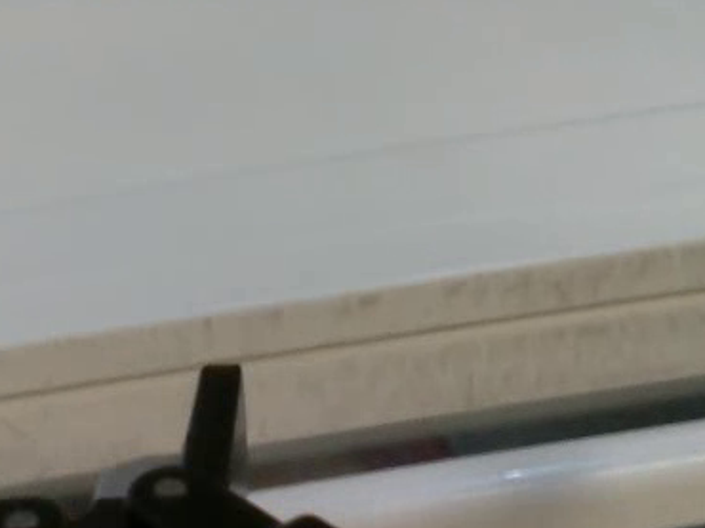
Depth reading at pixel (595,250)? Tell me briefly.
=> The camera depth at pixel (595,250) is 288 millimeters.
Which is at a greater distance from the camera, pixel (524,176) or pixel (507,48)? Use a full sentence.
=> Measured from the camera, the farther of pixel (524,176) and pixel (507,48) is pixel (507,48).
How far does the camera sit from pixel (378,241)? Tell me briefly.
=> The distance between the lens and pixel (378,241) is 294 millimeters.
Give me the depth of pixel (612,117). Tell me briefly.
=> Pixel (612,117) is at a depth of 330 millimeters.
